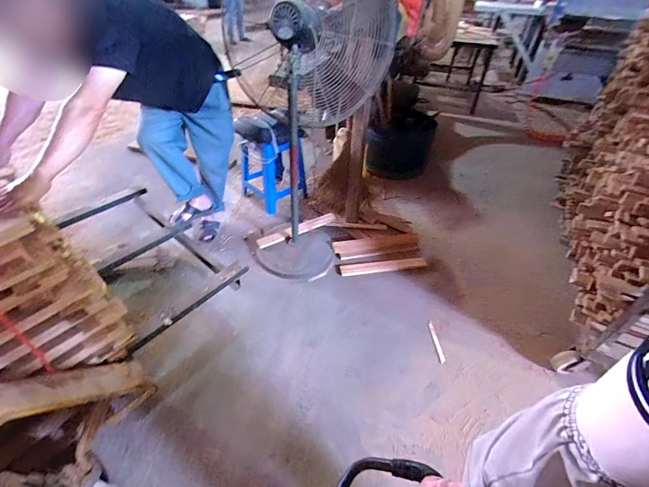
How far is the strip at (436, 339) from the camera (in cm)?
146.7
